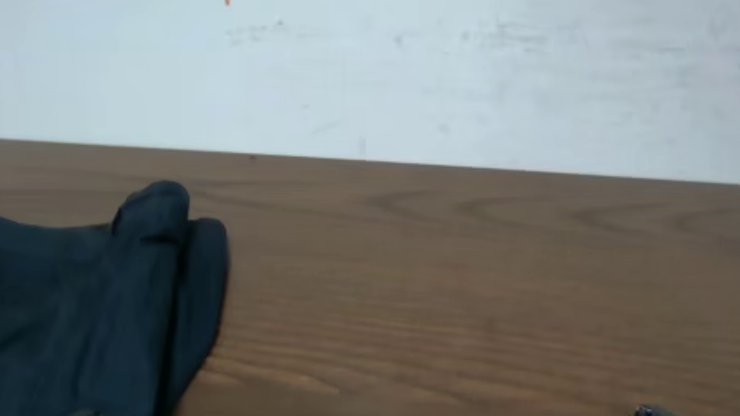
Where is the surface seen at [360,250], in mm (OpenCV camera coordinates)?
(-8, 36, 459)

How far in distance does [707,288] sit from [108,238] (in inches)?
17.94

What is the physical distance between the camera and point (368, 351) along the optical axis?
349mm

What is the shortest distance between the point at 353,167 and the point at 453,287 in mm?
239

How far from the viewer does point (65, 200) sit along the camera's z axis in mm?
521

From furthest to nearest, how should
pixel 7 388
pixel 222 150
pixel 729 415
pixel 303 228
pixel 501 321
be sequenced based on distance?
pixel 222 150
pixel 303 228
pixel 501 321
pixel 729 415
pixel 7 388

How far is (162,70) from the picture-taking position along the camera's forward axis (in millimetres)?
610

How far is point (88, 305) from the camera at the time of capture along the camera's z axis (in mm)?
314

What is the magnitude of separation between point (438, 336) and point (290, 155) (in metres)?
0.34

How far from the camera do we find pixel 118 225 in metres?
0.37

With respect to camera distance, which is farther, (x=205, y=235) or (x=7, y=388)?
(x=205, y=235)

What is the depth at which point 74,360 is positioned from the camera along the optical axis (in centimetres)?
27.9

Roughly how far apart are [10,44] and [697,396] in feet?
2.41

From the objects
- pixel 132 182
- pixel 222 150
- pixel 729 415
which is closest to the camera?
pixel 729 415

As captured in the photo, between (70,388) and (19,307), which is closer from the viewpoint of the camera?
(70,388)

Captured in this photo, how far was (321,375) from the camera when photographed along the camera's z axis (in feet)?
1.08

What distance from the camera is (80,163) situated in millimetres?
599

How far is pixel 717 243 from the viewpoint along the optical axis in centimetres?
49.1

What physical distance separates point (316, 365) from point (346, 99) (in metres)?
0.35

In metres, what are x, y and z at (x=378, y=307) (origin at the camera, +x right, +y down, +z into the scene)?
(0.006, 0.072, 0.391)

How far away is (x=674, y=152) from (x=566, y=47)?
0.17 m

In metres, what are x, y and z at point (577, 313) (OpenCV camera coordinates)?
(0.153, 0.078, 0.392)

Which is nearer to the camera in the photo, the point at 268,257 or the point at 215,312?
the point at 215,312
